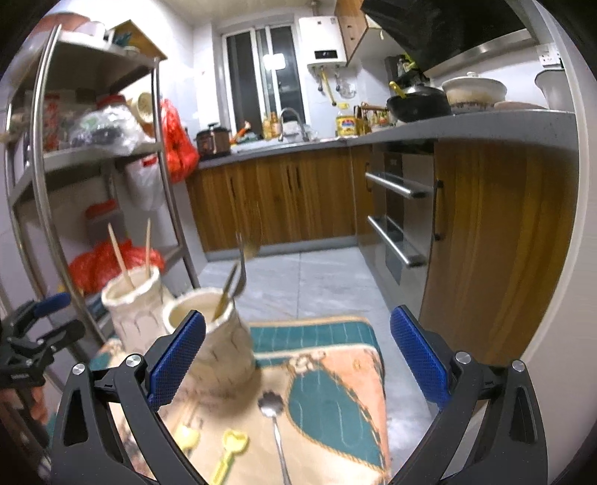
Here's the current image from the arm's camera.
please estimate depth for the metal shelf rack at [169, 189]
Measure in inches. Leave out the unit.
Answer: 30.5
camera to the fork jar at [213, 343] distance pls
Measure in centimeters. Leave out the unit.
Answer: 19.2
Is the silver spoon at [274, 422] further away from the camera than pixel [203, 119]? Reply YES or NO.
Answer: NO
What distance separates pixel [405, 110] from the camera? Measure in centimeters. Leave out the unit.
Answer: 83.3
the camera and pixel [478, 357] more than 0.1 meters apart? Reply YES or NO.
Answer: YES
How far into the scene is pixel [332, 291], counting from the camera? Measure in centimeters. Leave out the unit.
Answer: 124.8
